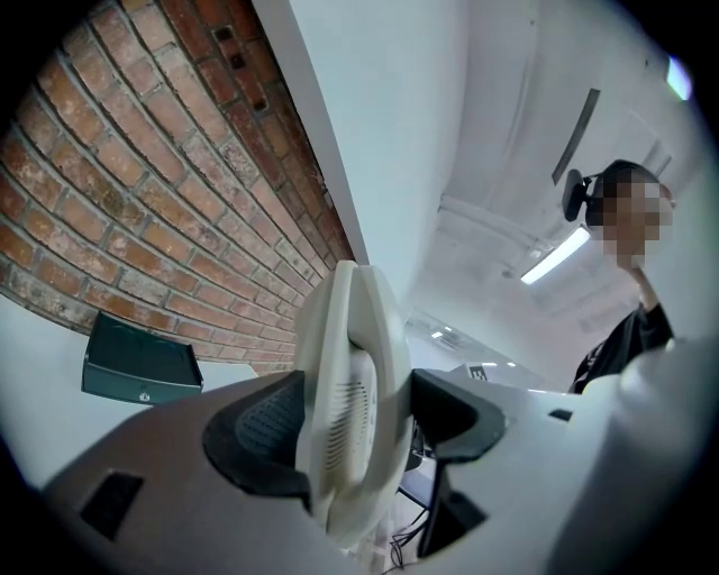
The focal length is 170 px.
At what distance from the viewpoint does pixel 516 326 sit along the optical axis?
2526mm

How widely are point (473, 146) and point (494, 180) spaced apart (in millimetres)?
447

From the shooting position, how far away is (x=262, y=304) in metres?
0.551

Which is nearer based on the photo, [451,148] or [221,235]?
[221,235]

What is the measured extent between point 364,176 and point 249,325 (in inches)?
24.57

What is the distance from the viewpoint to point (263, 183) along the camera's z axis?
1.188 feet

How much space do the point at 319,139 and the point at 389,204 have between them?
0.430 metres

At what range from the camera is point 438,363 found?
4.813m

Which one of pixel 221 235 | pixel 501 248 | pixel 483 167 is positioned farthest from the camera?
pixel 501 248

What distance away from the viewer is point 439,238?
108.35 inches

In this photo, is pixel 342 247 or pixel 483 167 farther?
pixel 483 167

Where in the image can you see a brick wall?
(135, 191)

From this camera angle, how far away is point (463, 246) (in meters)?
2.539

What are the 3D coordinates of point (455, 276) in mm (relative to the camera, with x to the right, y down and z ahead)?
(1977, -229, 3206)

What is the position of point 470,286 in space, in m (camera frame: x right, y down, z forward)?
(2.257, -0.022, 3.097)

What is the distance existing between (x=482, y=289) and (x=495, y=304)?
0.415m

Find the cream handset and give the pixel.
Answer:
(349, 371)

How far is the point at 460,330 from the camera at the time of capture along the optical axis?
290.4 centimetres

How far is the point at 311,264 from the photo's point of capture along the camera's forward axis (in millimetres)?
686
